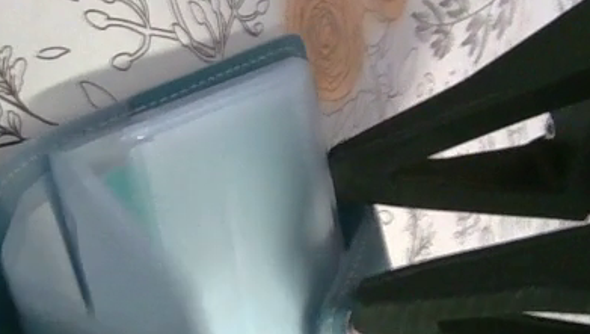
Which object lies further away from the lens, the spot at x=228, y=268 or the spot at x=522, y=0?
spot at x=522, y=0
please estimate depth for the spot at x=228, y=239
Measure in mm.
125
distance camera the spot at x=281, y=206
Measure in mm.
139
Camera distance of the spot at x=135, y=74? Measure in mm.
122
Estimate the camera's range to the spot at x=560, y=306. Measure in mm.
126
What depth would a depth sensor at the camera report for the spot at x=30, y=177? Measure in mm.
102
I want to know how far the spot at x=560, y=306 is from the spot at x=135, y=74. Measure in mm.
87
